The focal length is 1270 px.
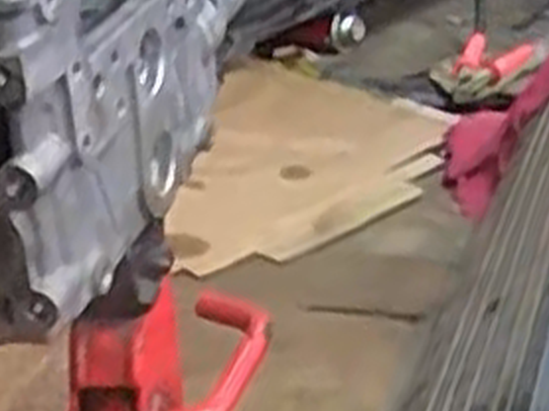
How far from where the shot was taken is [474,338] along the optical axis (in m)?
0.847

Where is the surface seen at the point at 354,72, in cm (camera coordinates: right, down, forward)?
(11.5, -19.2, 182.2)

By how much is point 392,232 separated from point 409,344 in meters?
0.244

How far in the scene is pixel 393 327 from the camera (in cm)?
106.2

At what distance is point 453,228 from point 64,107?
2.700 ft

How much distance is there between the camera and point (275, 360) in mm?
1055

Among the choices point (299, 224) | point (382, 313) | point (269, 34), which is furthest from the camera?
point (269, 34)

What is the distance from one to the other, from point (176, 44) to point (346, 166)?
69.1 cm

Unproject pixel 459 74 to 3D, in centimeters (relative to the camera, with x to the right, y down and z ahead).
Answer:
(23.8, -16.9, 162.9)

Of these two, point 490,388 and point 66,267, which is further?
point 490,388

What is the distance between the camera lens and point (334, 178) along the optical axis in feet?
4.416

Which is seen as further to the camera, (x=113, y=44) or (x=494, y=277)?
(x=494, y=277)

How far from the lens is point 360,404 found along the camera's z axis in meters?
0.977

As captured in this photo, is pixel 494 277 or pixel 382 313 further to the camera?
pixel 382 313

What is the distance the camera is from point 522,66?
1.620 meters

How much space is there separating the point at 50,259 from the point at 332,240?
2.352ft

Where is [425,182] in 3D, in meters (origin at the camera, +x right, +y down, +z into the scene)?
(0.167, -0.025, 1.403)

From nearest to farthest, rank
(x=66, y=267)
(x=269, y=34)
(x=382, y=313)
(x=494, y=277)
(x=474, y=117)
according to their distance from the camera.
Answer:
(x=66, y=267) → (x=494, y=277) → (x=382, y=313) → (x=474, y=117) → (x=269, y=34)

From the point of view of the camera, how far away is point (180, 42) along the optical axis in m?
0.670

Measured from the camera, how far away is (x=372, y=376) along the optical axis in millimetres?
1007

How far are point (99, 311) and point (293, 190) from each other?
760 millimetres

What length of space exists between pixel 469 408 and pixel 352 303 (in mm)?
371

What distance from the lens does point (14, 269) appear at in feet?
1.698
